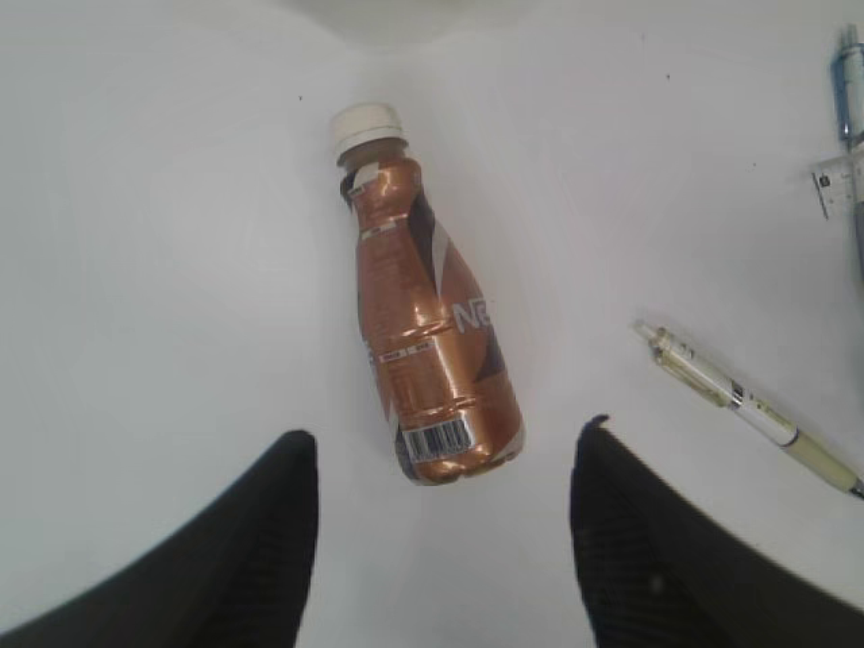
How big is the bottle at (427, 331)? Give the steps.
Real size: about 16.3 cm
Opposite edges: (361, 104), (470, 475)
Size in pixels = sqrt((470 - 361)^2 + (475 - 104)^2) = 387 px
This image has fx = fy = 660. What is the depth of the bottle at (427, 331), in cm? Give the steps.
Depth = focal length * real size / size in pixels = 660 * 16.3 / 387 = 27.8 cm
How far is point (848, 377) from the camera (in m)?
0.343
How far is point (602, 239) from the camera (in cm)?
33.5
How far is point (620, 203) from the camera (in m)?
0.336
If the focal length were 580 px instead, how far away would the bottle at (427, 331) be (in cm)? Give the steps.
Depth = focal length * real size / size in pixels = 580 * 16.3 / 387 = 24.4 cm
